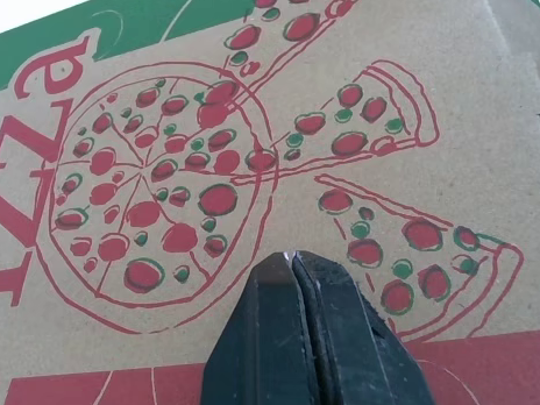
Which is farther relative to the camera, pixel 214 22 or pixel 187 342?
pixel 214 22

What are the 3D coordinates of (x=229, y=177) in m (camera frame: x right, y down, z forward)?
(-0.011, -0.007, 0.125)

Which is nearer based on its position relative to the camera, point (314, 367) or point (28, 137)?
point (314, 367)

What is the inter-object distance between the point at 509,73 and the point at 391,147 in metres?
0.034

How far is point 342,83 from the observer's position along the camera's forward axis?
0.131m

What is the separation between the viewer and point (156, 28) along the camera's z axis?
174 millimetres

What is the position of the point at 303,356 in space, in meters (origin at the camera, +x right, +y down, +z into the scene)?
(0.005, 0.022, 0.066)

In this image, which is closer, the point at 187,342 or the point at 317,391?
the point at 317,391

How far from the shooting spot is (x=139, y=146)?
0.142 meters

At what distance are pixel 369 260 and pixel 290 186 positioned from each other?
2.9cm

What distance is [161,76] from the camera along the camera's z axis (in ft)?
0.518

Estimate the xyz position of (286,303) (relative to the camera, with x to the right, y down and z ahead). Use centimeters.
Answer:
(0.3, 1.7, 7.9)

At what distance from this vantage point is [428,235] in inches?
3.90

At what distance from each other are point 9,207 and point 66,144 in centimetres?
2.7

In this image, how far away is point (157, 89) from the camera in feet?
0.508

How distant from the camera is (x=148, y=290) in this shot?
113mm

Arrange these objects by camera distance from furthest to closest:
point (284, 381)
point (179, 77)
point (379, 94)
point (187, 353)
1. point (179, 77)
2. point (379, 94)
3. point (187, 353)
4. point (284, 381)

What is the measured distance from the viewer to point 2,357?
11.4 centimetres

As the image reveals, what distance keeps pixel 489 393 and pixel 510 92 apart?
7.0cm

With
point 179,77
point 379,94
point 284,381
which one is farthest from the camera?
point 179,77

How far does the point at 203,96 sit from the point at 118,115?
3.1 centimetres

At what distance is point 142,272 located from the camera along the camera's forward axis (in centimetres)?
11.6

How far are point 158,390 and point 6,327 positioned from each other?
52mm
